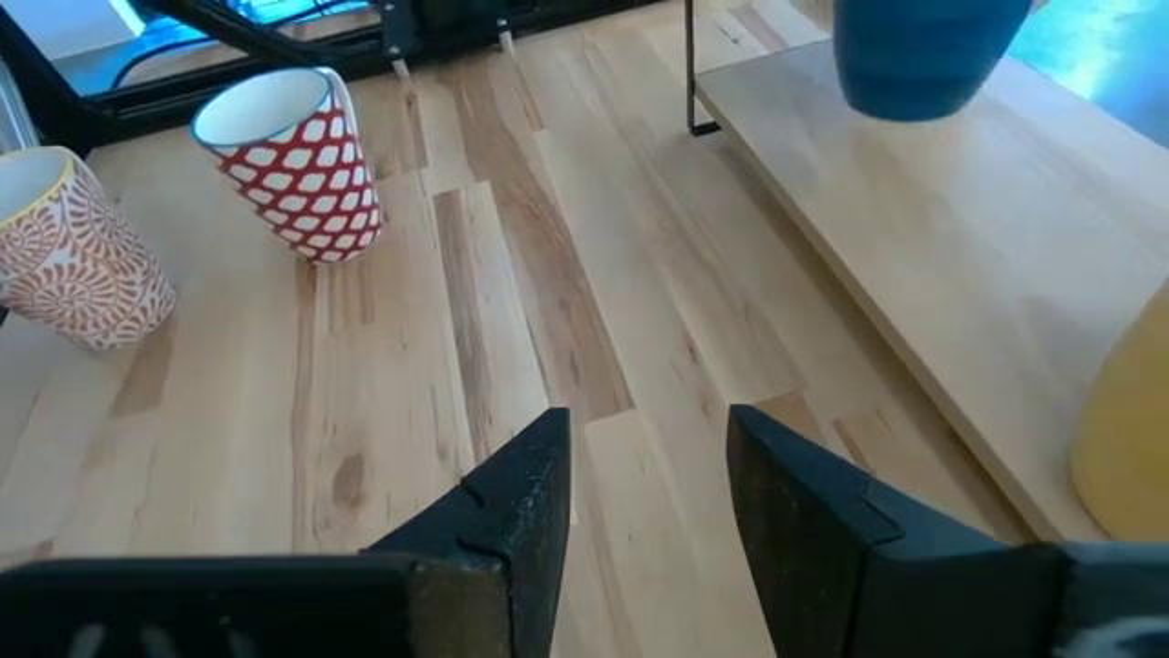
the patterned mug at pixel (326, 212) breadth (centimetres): 8.2
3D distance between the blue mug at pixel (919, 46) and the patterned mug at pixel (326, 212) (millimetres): 339
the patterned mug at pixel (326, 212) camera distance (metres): 0.378
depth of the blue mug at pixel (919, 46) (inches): 9.9
